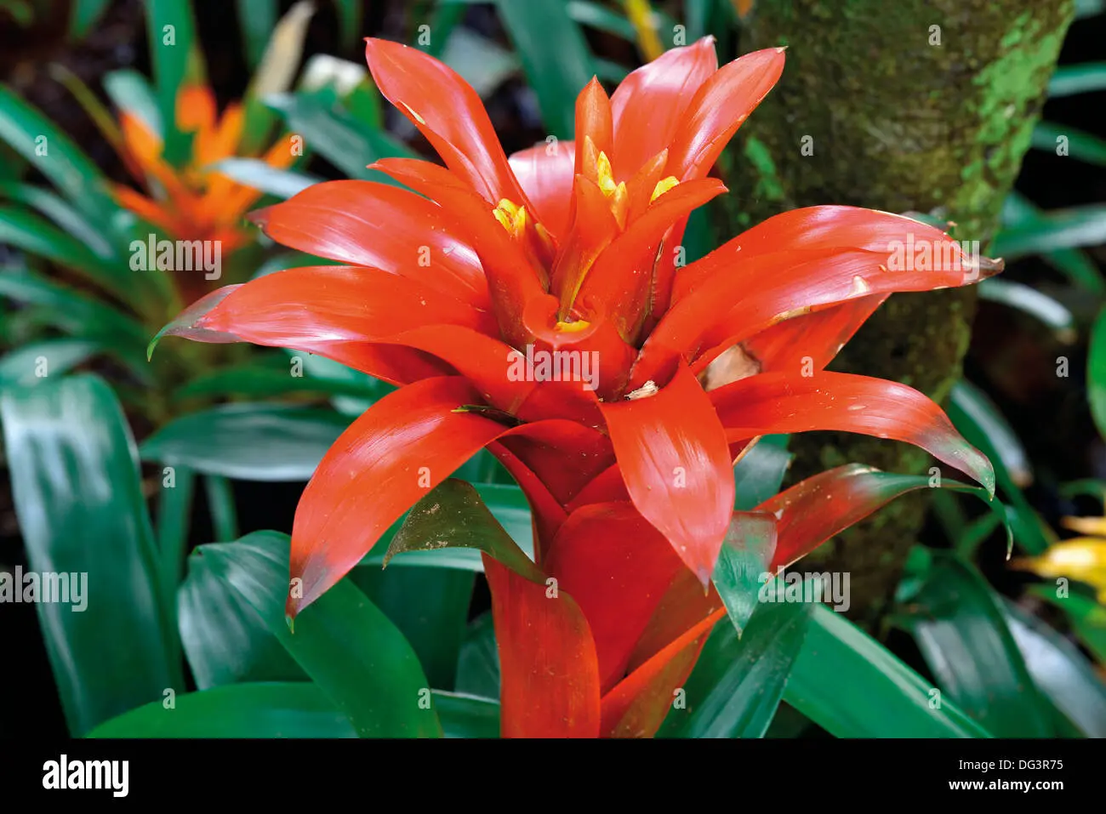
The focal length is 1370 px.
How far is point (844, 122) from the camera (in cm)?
40.8
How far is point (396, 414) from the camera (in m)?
0.276
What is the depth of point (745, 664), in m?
0.349
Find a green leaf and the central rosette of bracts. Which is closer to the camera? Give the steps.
Green leaf: pixel (236, 714), depth: about 35.9 cm
Central rosette of bracts: pixel (619, 354), depth: about 28.0 cm
Comparison: 28.0 < 35.9
Closer to the camera: central rosette of bracts
